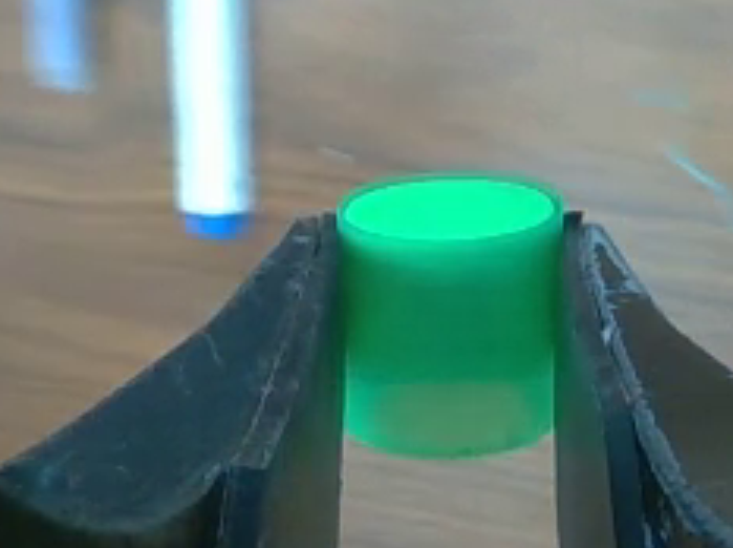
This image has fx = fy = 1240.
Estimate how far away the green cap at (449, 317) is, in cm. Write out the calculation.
Actual size ≈ 3.2 cm
Edge pixels: (449, 177), (449, 455)
Size in pixels = 455 - 177 = 278 px
Depth = focal length · actual size / size in pixels = 1240 · 3.2 / 278 = 14.3 cm
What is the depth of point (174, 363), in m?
0.098
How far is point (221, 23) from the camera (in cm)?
31.5
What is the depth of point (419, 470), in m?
0.313
